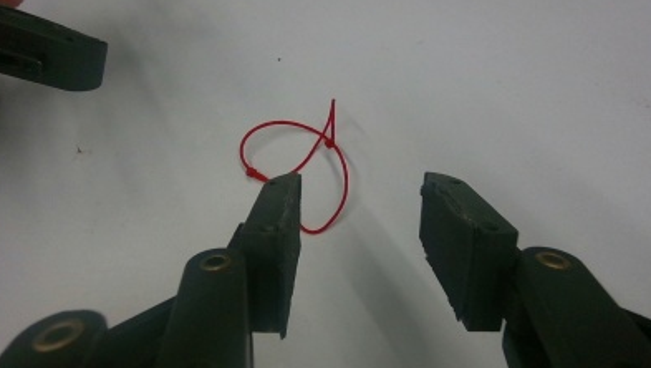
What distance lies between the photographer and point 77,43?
0.428 feet

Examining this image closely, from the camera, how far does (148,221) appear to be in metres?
0.17

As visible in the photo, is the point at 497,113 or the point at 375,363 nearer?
the point at 375,363

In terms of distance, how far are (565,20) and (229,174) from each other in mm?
186

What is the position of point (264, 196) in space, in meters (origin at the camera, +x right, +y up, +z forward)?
(-0.015, -0.003, 0.086)

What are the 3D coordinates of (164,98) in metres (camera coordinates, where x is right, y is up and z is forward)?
(-0.089, 0.048, 0.200)

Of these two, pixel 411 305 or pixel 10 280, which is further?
pixel 10 280

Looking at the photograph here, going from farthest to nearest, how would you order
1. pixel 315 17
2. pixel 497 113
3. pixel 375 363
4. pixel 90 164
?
1. pixel 315 17
2. pixel 90 164
3. pixel 497 113
4. pixel 375 363

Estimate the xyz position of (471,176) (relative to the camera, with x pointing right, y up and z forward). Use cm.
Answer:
(6.1, 0.3, 15.1)

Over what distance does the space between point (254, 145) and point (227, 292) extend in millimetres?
123

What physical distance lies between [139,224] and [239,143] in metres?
0.06

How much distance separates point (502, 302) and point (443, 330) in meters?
0.06

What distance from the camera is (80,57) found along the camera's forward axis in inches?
5.25

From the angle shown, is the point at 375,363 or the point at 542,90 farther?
the point at 542,90

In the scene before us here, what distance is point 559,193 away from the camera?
0.14 meters

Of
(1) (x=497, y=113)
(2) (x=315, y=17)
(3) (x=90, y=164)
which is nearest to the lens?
(1) (x=497, y=113)

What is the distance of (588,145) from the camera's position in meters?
0.15

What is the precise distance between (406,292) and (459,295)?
0.197 ft

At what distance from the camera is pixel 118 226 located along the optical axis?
16.7 cm

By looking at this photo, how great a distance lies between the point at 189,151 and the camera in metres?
0.18

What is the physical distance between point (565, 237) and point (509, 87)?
74mm

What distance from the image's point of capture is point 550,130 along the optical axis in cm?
15.4

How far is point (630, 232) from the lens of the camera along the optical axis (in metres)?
0.13
